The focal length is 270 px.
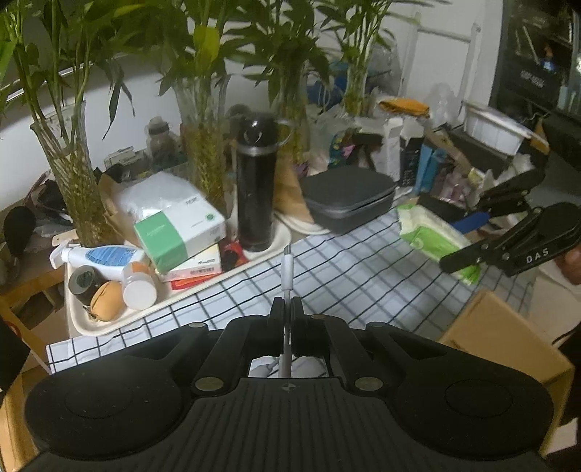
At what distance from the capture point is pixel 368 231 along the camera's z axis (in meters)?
0.567

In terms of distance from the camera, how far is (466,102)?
607mm

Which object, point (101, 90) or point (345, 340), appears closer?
point (345, 340)

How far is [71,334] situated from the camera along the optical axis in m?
0.311

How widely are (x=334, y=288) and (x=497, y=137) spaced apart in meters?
0.667

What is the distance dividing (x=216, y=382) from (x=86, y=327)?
1.354ft

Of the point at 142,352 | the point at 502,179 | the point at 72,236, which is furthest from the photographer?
the point at 502,179

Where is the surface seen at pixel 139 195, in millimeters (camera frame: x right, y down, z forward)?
(-293, -90, 465)

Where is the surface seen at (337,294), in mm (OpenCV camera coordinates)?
(81, 88, 435)

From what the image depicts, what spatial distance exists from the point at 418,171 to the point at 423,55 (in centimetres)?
82.4

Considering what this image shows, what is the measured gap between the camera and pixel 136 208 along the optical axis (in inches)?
17.29

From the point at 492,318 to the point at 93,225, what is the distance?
2.080 ft

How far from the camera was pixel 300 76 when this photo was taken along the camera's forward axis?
52.9cm

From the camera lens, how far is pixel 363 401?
5.3 cm

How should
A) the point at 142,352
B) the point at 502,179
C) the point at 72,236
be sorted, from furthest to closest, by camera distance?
1. the point at 502,179
2. the point at 72,236
3. the point at 142,352

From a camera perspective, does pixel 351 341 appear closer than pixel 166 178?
Yes

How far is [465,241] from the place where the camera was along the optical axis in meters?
0.229

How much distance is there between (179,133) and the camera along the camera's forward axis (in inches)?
32.12

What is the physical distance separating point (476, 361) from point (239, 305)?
0.376 metres

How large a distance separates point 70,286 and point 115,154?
593 millimetres

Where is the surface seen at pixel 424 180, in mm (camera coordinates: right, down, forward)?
(378, -169, 667)

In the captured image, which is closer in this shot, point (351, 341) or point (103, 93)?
point (351, 341)

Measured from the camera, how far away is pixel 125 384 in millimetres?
52
